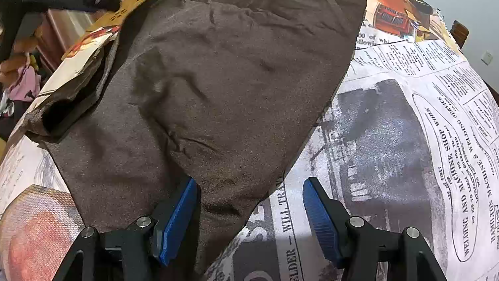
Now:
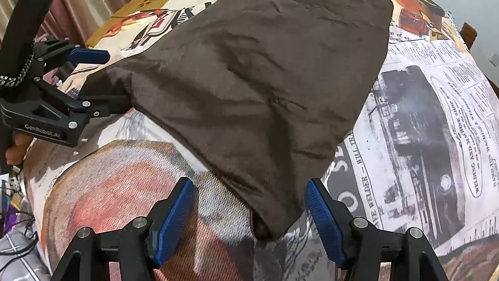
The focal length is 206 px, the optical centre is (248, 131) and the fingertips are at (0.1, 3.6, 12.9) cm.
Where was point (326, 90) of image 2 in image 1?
[253, 125]
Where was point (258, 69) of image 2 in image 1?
[173, 99]
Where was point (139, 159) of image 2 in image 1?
[45, 208]
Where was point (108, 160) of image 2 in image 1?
[27, 205]
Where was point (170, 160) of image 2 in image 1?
[67, 213]
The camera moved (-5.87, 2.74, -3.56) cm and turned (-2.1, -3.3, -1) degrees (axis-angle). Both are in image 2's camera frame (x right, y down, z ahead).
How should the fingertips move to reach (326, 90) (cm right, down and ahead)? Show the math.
Match in image 1: (253, 125)
Lens distortion: too large to triangulate
Depth by eye ~ 16.4 cm
Right of the camera ~ 6.7 cm
Down from the camera ~ -3.5 cm
From the fingertips = (right, down, depth) - fingertips = (6.7, -3.5, 16.4) - (0.1, 3.6, 12.9) = (6.6, -7.1, 3.5) cm
Between the fingers? no
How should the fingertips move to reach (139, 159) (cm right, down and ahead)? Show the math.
Match in image 1: (45, 208)
Lens distortion: too large to triangulate
Depth by eye ~ 12.2 cm
Right of the camera ~ -7.3 cm
Down from the camera ~ 1.8 cm
From the fingertips = (right, down, depth) - fingertips = (-7.3, 1.8, 12.2) - (0.1, 3.6, 12.9) = (-7.4, -1.8, -0.7) cm
Between the fingers? no
